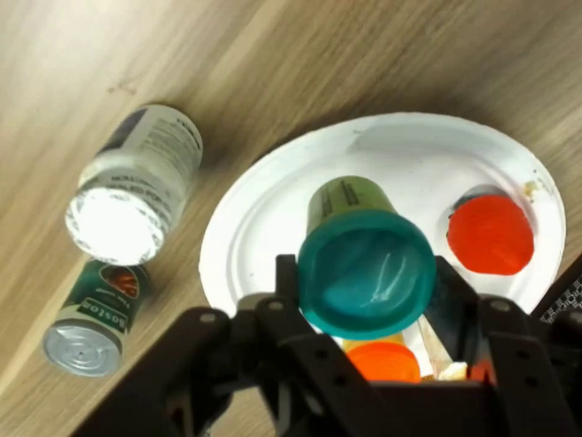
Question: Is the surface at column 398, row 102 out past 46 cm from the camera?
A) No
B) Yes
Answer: A) No

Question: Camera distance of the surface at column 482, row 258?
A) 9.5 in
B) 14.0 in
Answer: A) 9.5 in

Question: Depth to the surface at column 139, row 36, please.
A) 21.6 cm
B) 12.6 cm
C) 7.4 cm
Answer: A) 21.6 cm

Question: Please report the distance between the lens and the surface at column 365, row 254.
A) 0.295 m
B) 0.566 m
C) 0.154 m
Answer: C) 0.154 m

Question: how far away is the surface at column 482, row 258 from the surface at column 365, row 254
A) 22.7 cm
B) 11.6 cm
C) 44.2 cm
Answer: B) 11.6 cm

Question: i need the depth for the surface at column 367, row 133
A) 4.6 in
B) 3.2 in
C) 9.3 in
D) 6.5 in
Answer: C) 9.3 in

